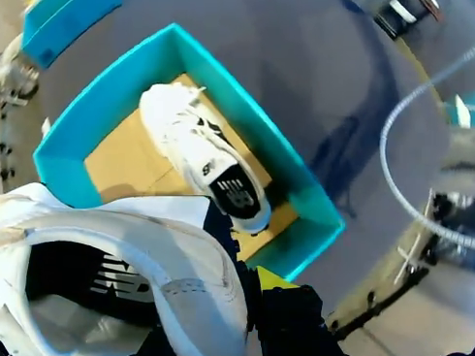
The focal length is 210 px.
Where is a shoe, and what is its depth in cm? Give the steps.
Position in the image: (185, 131)
Edge pixels: (181, 174), (229, 144)
Size in pixels = √((229 - 181)² + (174 - 144)²) = 57 px
Actual size ≈ 7.2 cm
Depth = focal length · actual size / size in pixels = 210 · 7.2 / 57 = 26.5 cm
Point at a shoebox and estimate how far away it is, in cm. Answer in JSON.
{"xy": [97, 157], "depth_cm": 33.2}
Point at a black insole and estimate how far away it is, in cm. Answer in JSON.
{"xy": [235, 193], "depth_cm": 31.1}
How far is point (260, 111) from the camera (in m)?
0.221
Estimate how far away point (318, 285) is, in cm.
37.0
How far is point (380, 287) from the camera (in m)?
1.220
